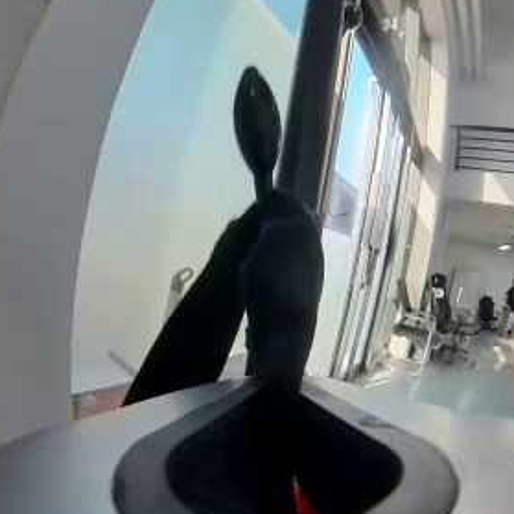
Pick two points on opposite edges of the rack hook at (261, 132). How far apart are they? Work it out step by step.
Actual size ≈ 1.9 cm
Edge pixels: (234, 135), (280, 130)
Apparent size = √((280 - 234)² + (135 - 130)²) = 46 px
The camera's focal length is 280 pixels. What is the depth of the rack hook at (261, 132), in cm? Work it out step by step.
Depth = focal length × actual size / apparent size = 280 × 1.9 / 46 = 11.6 cm
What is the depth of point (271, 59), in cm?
92.8
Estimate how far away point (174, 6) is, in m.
0.584
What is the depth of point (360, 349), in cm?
233.9
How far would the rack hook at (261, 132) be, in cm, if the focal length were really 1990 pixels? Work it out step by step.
Depth = focal length × actual size / apparent size = 1990 × 1.9 / 46 = 82.2 cm
